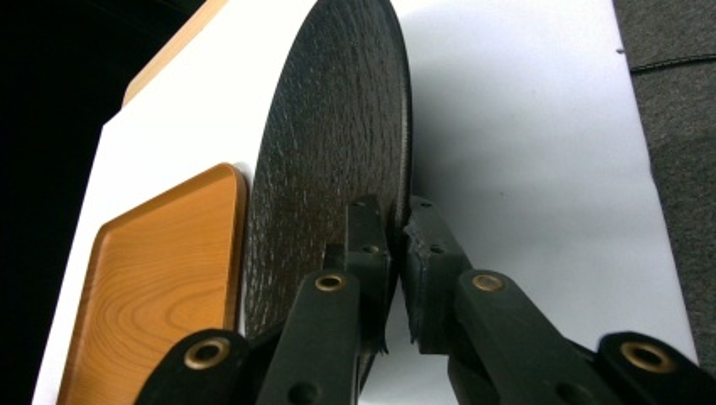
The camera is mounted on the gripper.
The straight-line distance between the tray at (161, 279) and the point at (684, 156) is 32.6 inches.
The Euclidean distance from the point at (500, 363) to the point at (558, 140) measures 4.8 inches.
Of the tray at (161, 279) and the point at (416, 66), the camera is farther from the tray at (161, 279).
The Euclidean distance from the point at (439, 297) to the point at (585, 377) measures 1.2 inches.
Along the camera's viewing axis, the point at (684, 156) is 25.1 inches out.
